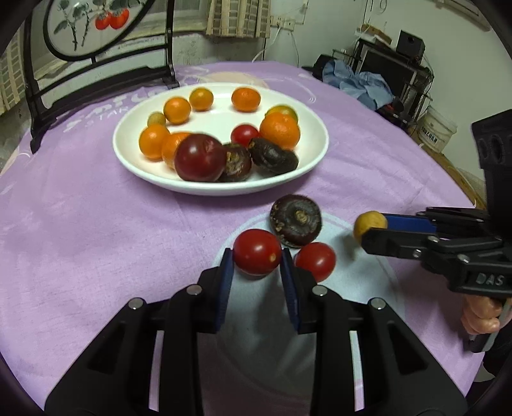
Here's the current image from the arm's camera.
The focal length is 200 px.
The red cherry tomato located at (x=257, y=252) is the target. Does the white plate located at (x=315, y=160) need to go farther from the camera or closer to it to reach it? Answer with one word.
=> closer
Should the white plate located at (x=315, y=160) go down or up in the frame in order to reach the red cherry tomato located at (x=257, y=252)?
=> down
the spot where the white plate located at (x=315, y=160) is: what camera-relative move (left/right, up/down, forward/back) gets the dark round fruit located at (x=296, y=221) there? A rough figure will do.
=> right 1 inch, then up 2 inches, then forward 1 inch
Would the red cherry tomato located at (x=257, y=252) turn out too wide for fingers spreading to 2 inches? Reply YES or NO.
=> NO
